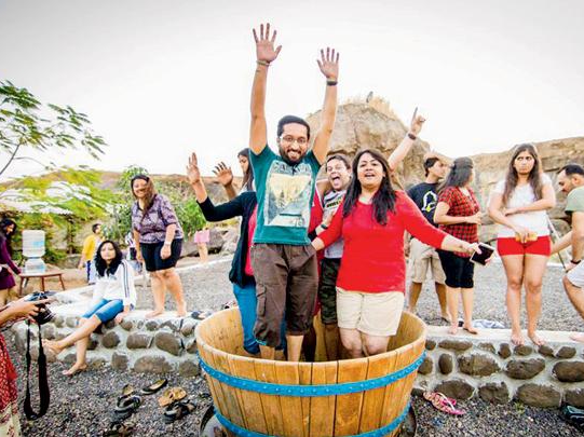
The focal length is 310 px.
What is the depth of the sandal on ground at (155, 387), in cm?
303.6
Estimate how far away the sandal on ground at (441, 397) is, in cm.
280.3
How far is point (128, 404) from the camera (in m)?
2.77
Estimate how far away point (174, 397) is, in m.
2.89
